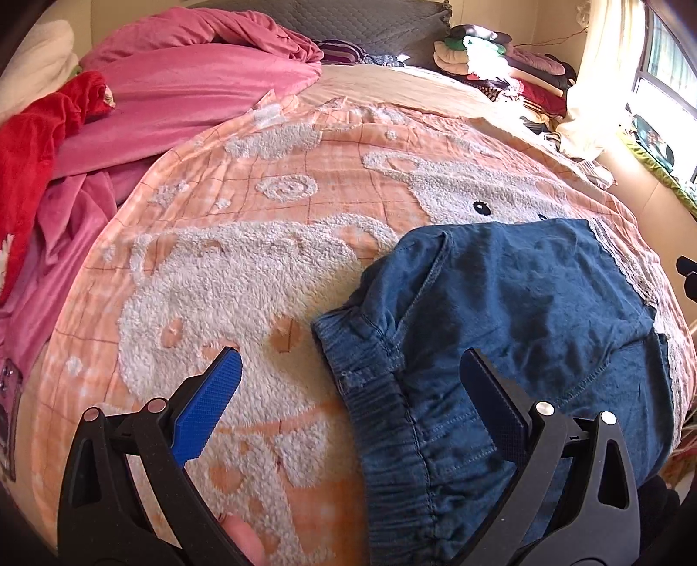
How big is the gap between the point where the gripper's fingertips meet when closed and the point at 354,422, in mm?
50

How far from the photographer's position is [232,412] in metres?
0.143

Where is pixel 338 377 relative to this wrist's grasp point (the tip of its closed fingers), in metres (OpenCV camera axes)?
(-0.005, 0.025, 0.022)

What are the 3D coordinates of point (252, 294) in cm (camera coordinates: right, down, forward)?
(-7.3, 1.3, 19.9)

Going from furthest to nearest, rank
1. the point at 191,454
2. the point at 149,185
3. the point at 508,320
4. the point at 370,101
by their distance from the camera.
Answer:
the point at 370,101
the point at 149,185
the point at 508,320
the point at 191,454

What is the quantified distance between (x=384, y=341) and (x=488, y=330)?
0.073 meters

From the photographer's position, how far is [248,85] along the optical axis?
1.393ft

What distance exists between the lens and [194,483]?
0.107 metres

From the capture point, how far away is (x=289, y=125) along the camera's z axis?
0.375 m

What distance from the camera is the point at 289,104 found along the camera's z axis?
0.492 meters

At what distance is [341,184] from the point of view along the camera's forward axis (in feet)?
0.993

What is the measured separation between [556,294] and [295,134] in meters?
0.394

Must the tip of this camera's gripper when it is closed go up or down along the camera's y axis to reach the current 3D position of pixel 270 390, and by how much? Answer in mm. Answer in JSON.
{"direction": "down", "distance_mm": 38}

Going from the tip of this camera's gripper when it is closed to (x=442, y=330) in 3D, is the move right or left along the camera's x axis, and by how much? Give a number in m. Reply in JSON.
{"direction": "right", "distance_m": 0.060}

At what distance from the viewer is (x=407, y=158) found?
1.160 feet

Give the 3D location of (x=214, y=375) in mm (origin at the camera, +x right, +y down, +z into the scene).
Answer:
(-49, 36, 85)

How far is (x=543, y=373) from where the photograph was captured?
0.494ft

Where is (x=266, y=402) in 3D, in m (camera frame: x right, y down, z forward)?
(-0.051, 0.079, 0.151)

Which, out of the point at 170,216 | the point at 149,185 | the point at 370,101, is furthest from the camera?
the point at 370,101

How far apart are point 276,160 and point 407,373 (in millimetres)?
322

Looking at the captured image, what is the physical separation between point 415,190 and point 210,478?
13.24 inches

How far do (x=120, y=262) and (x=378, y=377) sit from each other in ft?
0.866

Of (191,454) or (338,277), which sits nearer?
(191,454)

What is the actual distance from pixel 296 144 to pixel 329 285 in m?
0.261

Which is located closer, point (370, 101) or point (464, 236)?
point (464, 236)

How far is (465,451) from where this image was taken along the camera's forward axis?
116 millimetres
